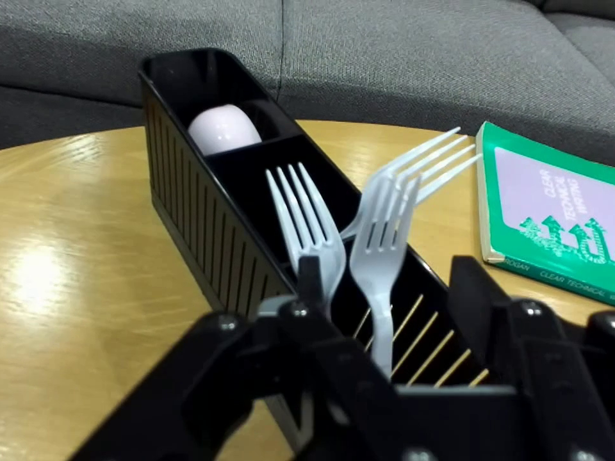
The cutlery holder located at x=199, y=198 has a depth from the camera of ten inches.
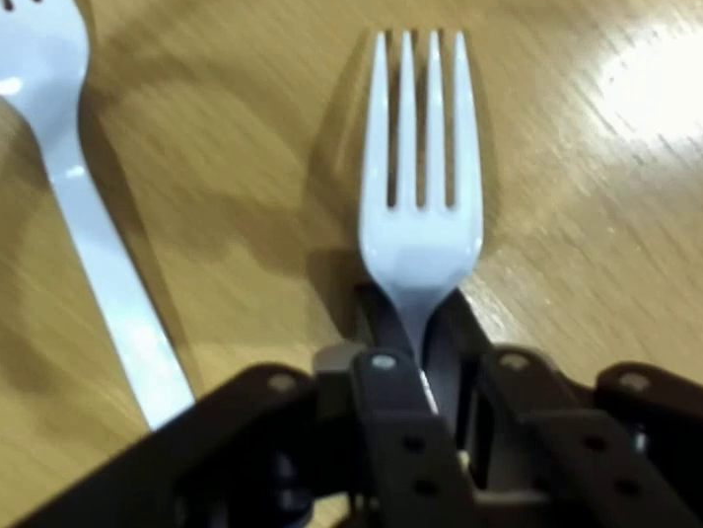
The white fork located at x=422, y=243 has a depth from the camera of six inches.
